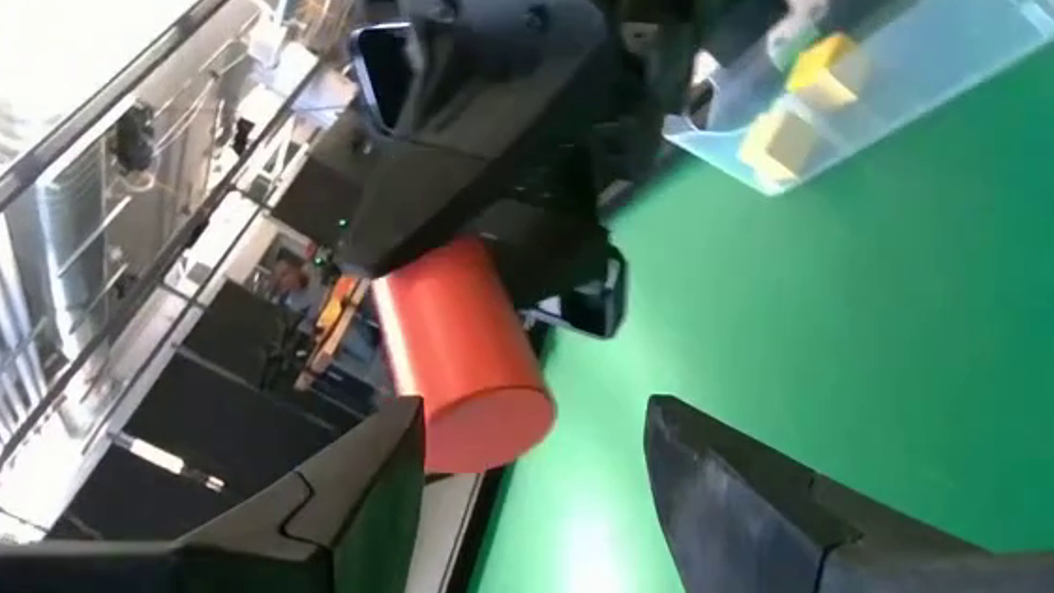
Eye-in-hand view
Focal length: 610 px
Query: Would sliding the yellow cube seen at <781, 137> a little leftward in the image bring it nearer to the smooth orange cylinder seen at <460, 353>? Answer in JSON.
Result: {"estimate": "yes"}
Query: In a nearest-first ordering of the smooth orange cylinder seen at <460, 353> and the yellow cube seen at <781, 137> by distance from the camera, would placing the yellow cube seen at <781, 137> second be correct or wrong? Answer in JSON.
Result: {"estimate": "correct"}
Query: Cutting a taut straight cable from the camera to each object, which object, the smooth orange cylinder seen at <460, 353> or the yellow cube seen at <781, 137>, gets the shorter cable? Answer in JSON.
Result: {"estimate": "the smooth orange cylinder"}
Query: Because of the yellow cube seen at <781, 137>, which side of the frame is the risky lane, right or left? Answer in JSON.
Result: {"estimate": "right"}
